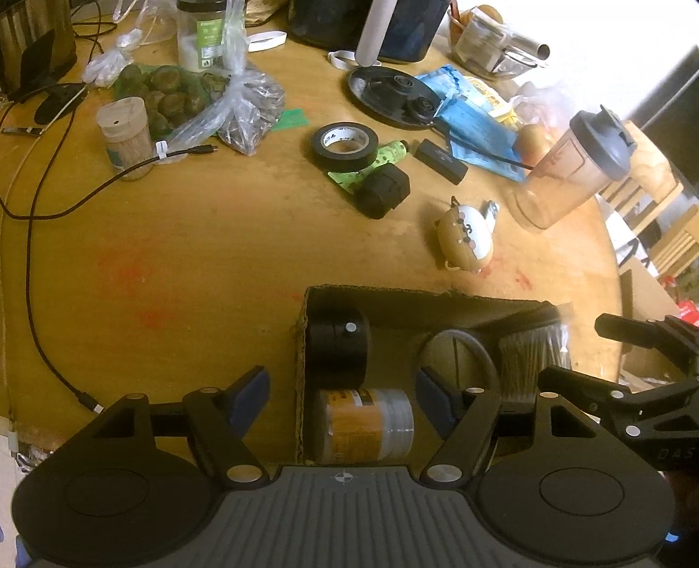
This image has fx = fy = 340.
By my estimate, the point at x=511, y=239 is forty centimetres from the camera.
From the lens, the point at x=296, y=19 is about forty-three centimetres away.
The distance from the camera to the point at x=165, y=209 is twenty-eight centimetres.
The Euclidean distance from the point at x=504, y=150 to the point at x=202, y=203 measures forty-two centimetres.
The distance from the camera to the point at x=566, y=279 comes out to forty-one centimetres.
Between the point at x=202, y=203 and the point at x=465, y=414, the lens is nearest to the point at x=465, y=414.
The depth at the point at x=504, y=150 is forty-five centimetres.
